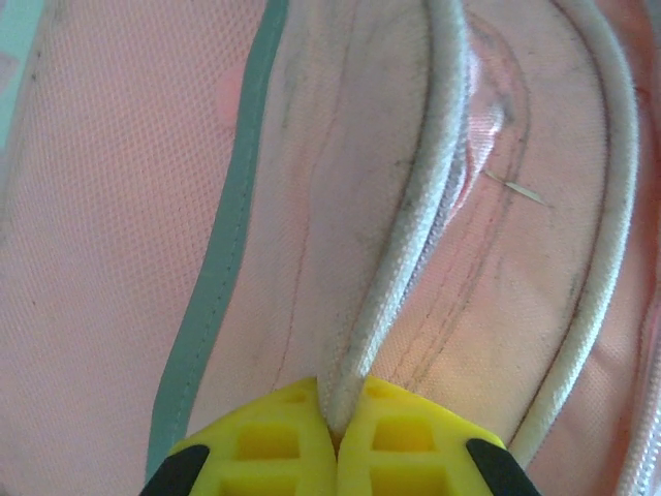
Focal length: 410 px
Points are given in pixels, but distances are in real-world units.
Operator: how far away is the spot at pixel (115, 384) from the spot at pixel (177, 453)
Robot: The straight-line distance between the spot at pixel (177, 453) and the spot at pixel (115, 384) is 3.0 in.
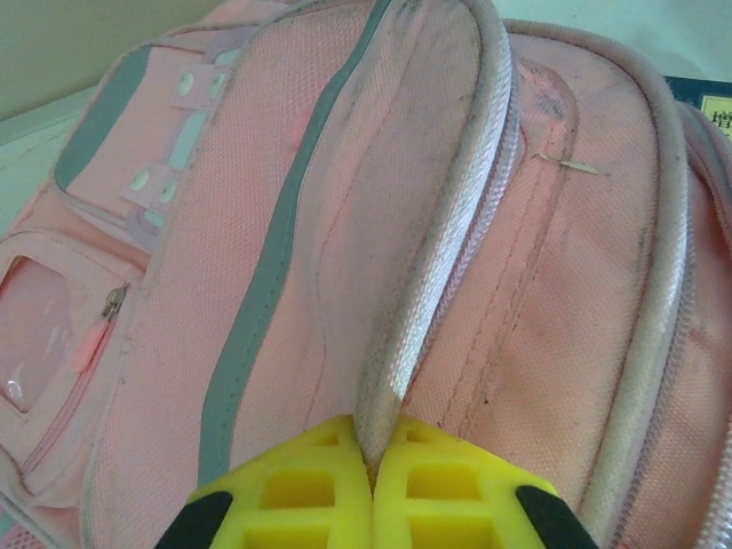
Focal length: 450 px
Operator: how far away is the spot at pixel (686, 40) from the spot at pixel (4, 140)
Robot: The straight-line distance between the spot at pixel (4, 140) and the spot at pixel (686, 40) is 23.1 in.
